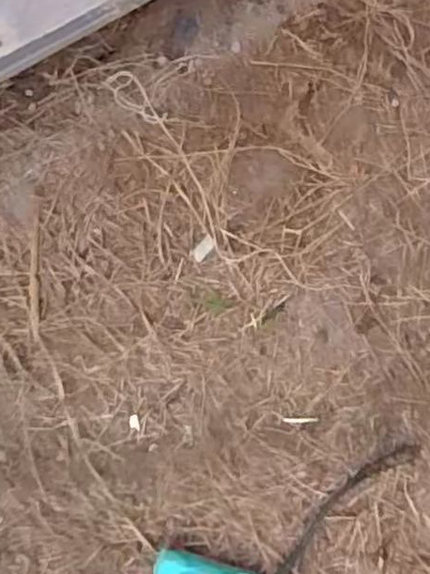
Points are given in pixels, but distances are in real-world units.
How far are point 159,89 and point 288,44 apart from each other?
0.107 meters

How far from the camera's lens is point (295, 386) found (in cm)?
47.3

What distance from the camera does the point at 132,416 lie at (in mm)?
480

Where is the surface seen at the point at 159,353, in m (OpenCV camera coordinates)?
(-0.038, 0.044, 0.485)

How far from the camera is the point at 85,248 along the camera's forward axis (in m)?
0.499

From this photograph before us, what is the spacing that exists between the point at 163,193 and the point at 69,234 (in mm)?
74

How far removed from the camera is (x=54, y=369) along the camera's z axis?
48.3 cm

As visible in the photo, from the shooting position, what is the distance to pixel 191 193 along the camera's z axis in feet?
1.614

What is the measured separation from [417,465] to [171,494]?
0.163 meters

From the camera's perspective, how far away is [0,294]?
0.501m

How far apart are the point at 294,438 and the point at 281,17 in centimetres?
31.3

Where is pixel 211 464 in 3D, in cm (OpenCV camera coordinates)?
(-0.1, 11.5, 46.9)

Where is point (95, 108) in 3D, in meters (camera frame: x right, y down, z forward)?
(-0.089, -0.135, 0.502)

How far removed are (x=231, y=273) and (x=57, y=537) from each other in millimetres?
205

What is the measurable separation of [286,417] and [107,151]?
9.02 inches

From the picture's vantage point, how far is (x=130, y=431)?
48.1cm

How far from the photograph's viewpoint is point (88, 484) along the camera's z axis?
1.552 feet

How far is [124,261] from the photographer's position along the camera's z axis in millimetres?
494
